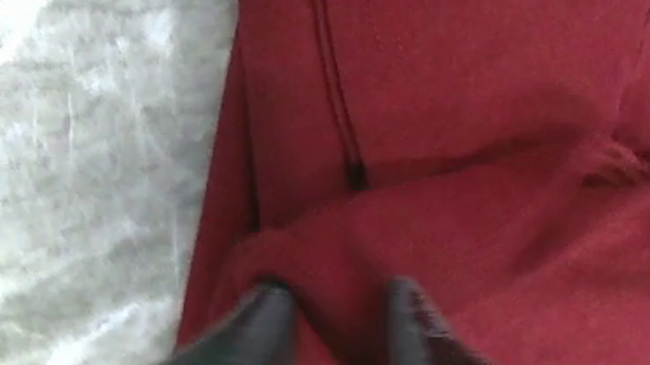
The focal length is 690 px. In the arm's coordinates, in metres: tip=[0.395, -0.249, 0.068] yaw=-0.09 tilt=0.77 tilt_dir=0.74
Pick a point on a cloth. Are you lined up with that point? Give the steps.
Cloth: pixel (490, 68)
Going straight down, the gripper lands at: (268, 234)
Error right in the image ≈ 0.074 m
Error up in the image ≈ 0.038 m
Image right, in the arm's axes = (cos(yaw), sin(yaw)) = (cos(-0.09), sin(-0.09)) = (0.996, -0.090)
Image up, in the arm's axes = (-sin(yaw), cos(yaw)) = (0.090, 0.996)
Move = error right × image right + error up × image up = 0.074 × (0.996, -0.090) + 0.038 × (0.090, 0.996) = (0.077, 0.031) m
Goal = tip + move = (0.395, -0.249) + (0.077, 0.031) = (0.472, -0.218) m
Distance to move = √(0.077² + 0.031²) = 0.083 m
Lined up (within 0.02 m)? 0.083 ≥ 0.02, so no
